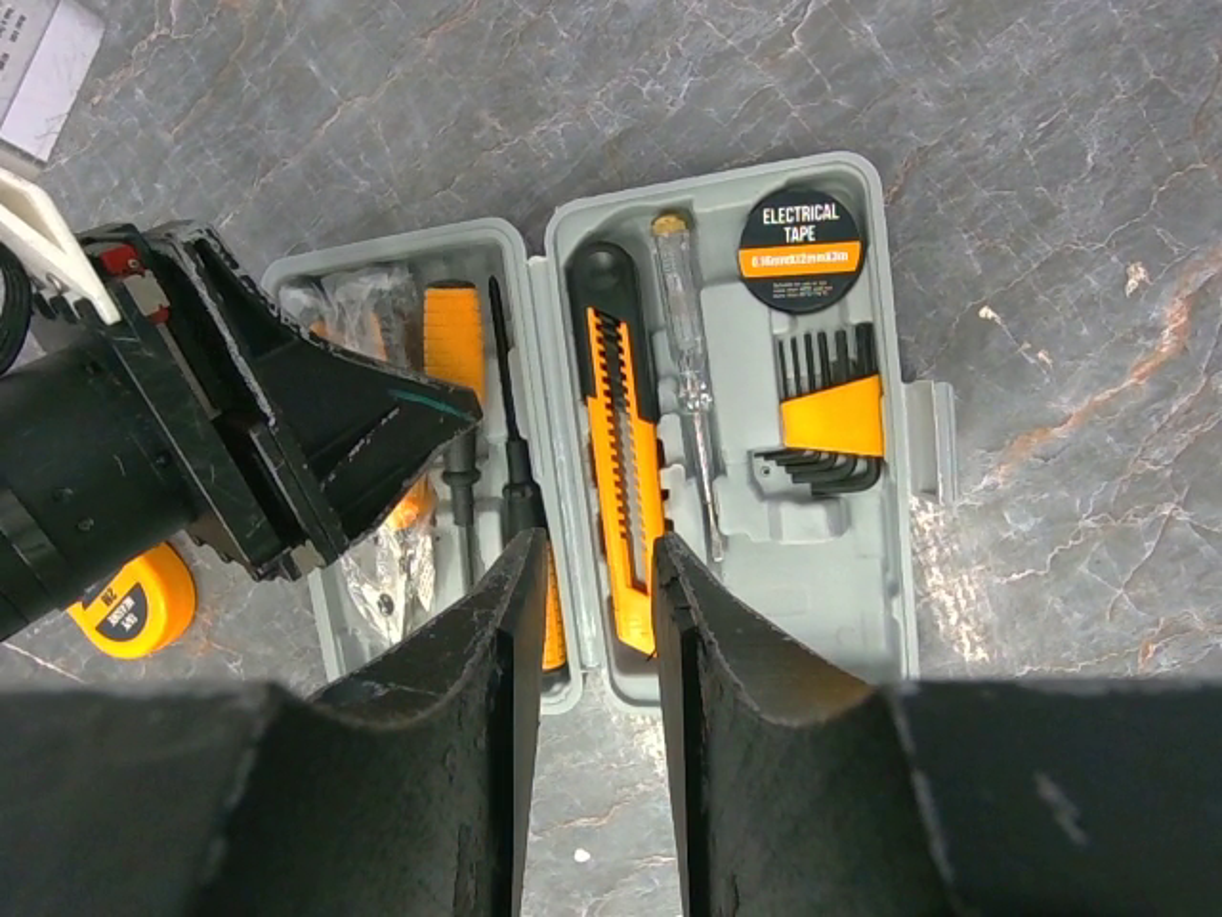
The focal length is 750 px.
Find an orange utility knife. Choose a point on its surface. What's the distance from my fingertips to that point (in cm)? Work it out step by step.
Where the fingertips would meet: at (597, 549), depth ≈ 14.9 cm
Orange utility knife: at (604, 291), depth ≈ 28.2 cm
Forward = object depth − fingertip depth = 28.2 − 14.9 = 13.3 cm
Right of the fingertips ≈ 0.1 cm
Down from the fingertips ≈ -8.1 cm
Total distance = √(forward² + right² + down²) = √(13.3² + 0.1² + (-8.1)²) = 15.6 cm
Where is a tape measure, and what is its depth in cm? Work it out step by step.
Location: (142, 610)
Opposite edges: (92, 641), (190, 574)
Span in pixels = √((190 − 92)² + (641 − 574)²) = 119 px
True span ≈ 6.0 cm
Depth = focal length × true span / span in pixels = 750 × 6.0 / 119 = 37.8 cm
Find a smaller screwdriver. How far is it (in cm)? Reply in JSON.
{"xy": [516, 514], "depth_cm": 30.4}
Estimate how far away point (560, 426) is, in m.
0.294
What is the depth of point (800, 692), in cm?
7.4
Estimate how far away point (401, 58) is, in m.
0.311
